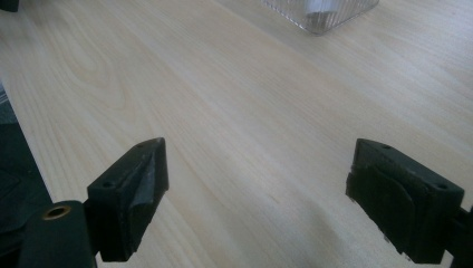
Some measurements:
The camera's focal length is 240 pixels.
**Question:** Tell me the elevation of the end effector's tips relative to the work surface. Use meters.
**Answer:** 0.034m

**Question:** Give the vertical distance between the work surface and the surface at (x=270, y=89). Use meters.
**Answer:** 0.000m

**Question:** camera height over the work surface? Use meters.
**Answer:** 0.134m

